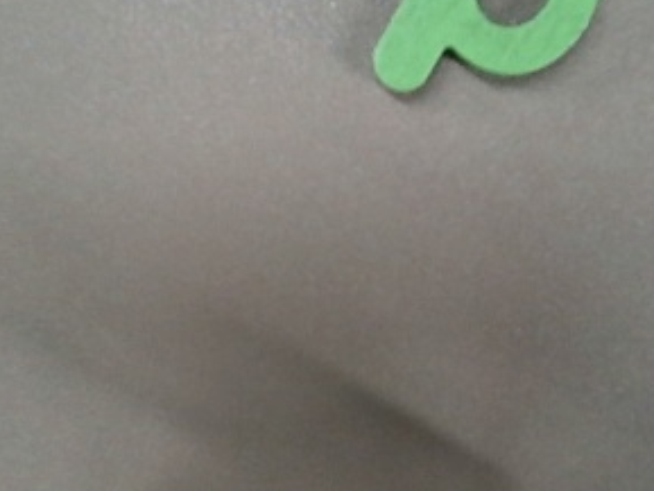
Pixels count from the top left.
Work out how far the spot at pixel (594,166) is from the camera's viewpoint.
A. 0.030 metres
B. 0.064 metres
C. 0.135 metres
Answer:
C. 0.135 metres
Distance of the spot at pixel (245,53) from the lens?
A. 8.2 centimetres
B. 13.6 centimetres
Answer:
B. 13.6 centimetres
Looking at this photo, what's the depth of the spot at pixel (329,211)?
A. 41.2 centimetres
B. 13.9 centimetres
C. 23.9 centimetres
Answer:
B. 13.9 centimetres
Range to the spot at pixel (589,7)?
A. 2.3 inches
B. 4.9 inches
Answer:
B. 4.9 inches
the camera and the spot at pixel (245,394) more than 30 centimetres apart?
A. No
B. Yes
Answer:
A. No
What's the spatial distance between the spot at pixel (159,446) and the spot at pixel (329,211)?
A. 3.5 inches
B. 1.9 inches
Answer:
B. 1.9 inches
